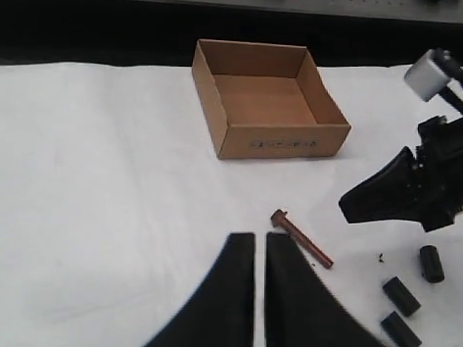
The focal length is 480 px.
**Question:** how wide would u say the cardboard box is
I need it in millimeters. Roughly is fine.
**Answer:** About 155 mm.

**Question:** Which of these two is further from the camera: the cardboard box, the bolt located at x=279, y=218?
**Answer:** The cardboard box is farther.

